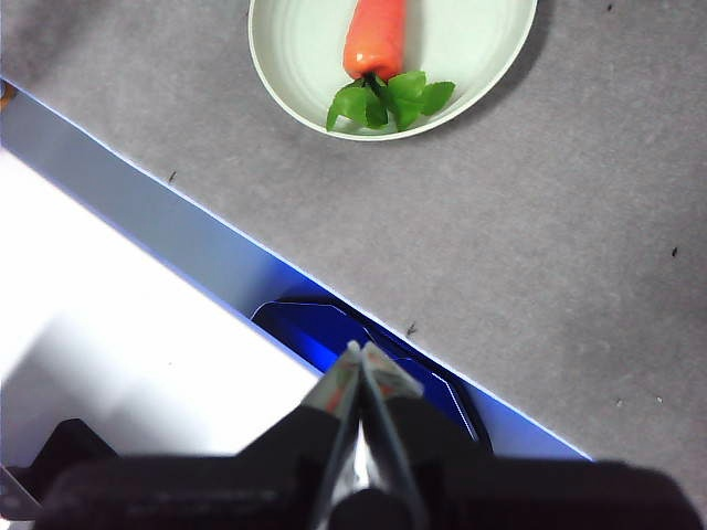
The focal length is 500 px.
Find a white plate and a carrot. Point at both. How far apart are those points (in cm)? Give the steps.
White plate: at (465, 41), depth ≈ 34.6 cm
Carrot: at (373, 49), depth ≈ 32.3 cm
Gap across the image ≈ 6.6 cm
Depth gap = 34.6 - 32.3 = 2.3 cm
Distance = sqrt(gap across the image^2 + depth gap^2) = sqrt(6.6^2 + 2.3^2) = 7.0 cm
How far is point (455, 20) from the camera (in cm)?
35.1
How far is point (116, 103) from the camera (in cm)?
40.9
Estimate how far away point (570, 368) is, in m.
0.298
